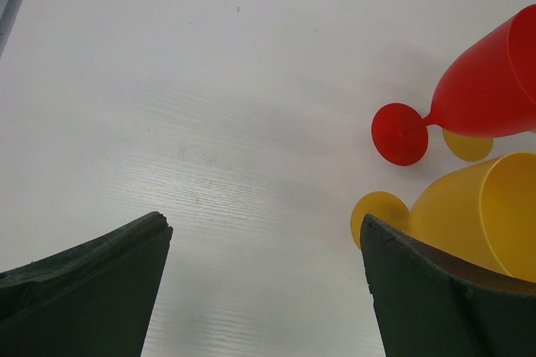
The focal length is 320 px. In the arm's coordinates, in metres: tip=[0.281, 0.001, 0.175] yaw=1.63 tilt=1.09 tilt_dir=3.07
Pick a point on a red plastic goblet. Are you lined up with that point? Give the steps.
Red plastic goblet: pixel (511, 85)
Going straight down, the gripper lands at: (229, 230)
Error right in the image ≈ 0.166 m
Error up in the image ≈ 0.089 m
Image right, in the arm's axes = (cos(yaw), sin(yaw)) = (cos(1.63), sin(1.63)) = (-0.059, 0.998)
Image up, in the arm's axes = (-sin(yaw), cos(yaw)) = (-0.998, -0.059)
Move = error right × image right + error up × image up = 0.166 × (-0.059, 0.998) + 0.089 × (-0.998, -0.059) = (-0.099, 0.160) m
Goal = tip + move = (0.281, 0.001) + (-0.099, 0.160) = (0.182, 0.161) m
Length of the move = √((-0.099)² + 0.160²) = 0.188 m
Lined up (within 0.02 m)? 0.188 ≥ 0.02, so no
